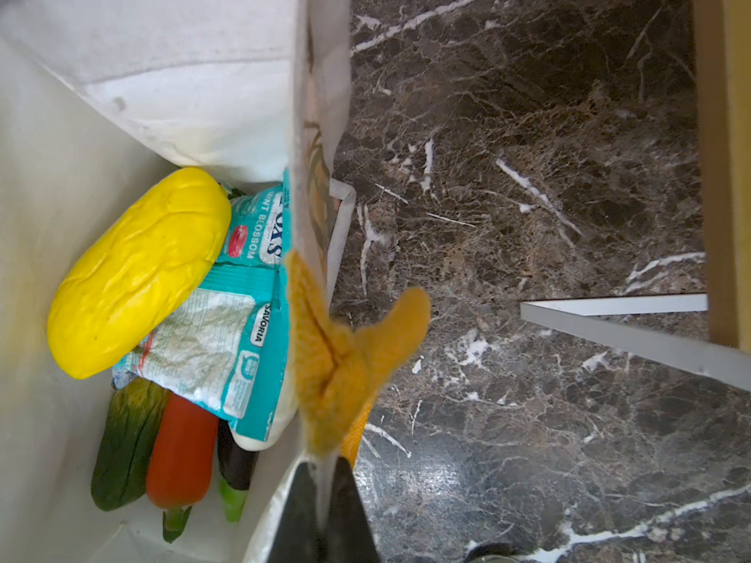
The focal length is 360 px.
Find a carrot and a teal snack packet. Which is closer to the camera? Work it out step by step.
Carrot: at (180, 451), depth: about 23.7 cm
Teal snack packet: at (216, 344), depth: about 19.3 cm
Depths: 19.3 < 23.7
Closer to the camera: teal snack packet
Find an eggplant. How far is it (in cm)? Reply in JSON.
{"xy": [235, 462], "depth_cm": 26.2}
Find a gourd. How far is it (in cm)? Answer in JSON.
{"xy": [125, 445], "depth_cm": 24.6}
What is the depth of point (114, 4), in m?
0.087
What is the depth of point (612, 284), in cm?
27.9
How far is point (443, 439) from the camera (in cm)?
29.0
